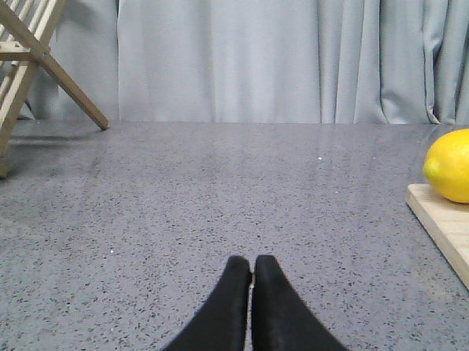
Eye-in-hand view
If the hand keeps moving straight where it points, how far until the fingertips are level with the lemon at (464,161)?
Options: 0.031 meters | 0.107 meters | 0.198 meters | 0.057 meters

0.198 meters

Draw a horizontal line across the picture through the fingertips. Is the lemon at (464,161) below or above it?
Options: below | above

above

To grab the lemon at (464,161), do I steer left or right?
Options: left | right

right

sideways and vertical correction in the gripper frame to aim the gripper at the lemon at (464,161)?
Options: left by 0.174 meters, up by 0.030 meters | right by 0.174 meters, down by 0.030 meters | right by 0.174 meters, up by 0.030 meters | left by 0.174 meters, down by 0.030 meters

right by 0.174 meters, down by 0.030 meters

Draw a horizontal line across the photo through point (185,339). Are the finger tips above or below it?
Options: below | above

above

